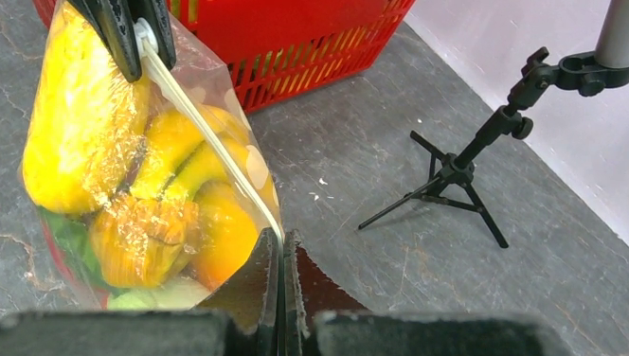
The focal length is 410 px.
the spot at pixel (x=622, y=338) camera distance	47.7 centimeters
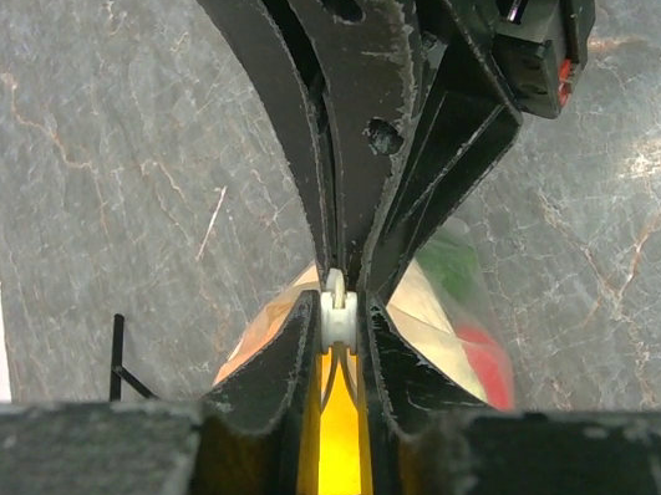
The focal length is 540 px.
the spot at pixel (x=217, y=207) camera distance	46.2 centimeters
